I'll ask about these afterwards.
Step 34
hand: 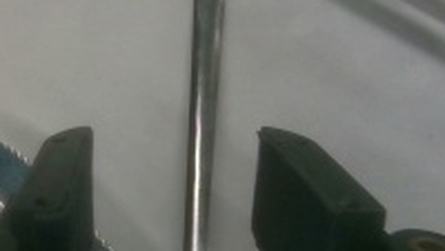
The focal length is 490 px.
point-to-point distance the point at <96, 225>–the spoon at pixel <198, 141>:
3.9cm.
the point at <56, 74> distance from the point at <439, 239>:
11.6cm.
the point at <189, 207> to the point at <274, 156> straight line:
5.4cm.
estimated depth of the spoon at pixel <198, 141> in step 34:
14.6cm.
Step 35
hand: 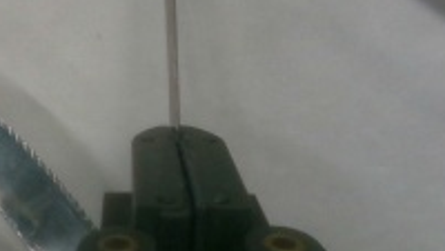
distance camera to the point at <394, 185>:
13.2cm.
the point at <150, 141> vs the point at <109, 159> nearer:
The point at <150, 141>.
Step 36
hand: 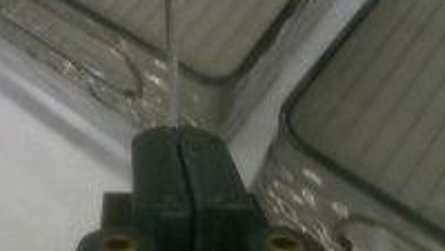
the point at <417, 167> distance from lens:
22.7cm.
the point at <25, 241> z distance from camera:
19.6cm.
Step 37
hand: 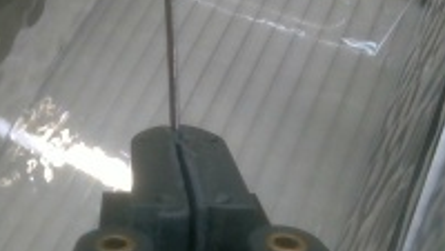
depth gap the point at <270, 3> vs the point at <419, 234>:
5.1cm.
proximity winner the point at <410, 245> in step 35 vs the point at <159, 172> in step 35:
The point at <159, 172> in step 35.
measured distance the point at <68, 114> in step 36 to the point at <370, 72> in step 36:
14.4cm.
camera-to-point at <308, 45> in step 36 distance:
24.8cm.
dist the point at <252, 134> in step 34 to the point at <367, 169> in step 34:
3.3cm.
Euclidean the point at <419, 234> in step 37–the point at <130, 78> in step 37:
13.6cm.
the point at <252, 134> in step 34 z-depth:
14.8cm.
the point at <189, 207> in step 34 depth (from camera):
14.0cm.
